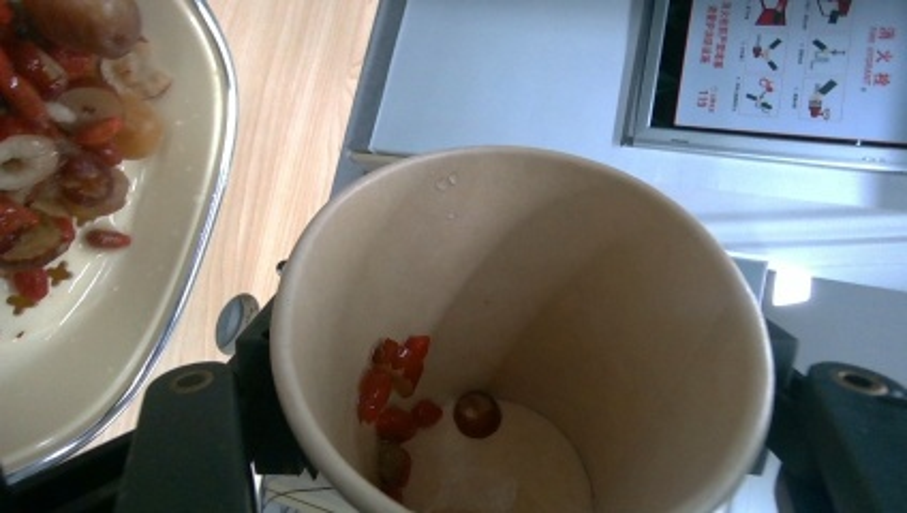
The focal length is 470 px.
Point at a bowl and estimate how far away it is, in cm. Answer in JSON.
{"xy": [512, 251], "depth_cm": 11.7}
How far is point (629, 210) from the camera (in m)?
0.093
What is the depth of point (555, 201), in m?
0.101
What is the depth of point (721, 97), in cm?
134.8
